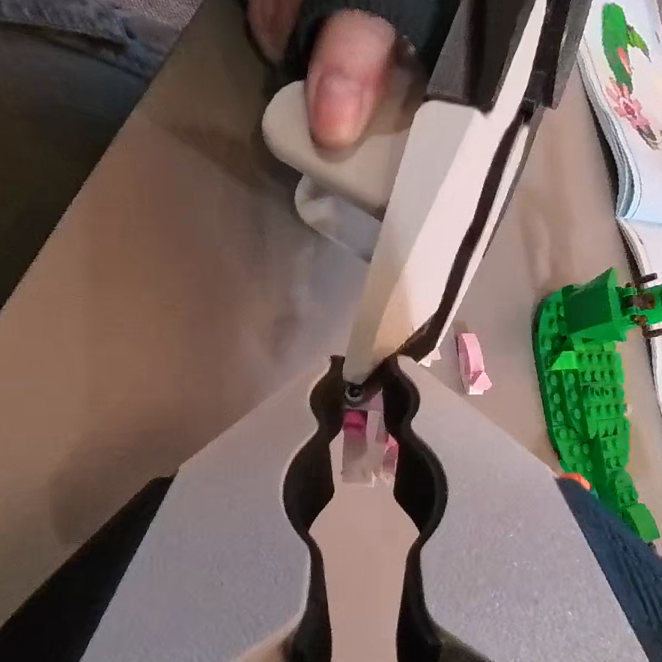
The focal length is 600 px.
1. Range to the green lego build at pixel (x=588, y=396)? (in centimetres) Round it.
~26 centimetres
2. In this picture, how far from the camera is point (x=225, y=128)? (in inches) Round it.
~8 inches
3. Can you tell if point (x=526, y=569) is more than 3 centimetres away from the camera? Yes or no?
Yes
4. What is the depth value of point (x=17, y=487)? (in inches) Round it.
~5 inches
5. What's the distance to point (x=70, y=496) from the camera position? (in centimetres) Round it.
~14 centimetres
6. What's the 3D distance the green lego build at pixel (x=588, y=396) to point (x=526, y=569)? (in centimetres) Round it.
~21 centimetres
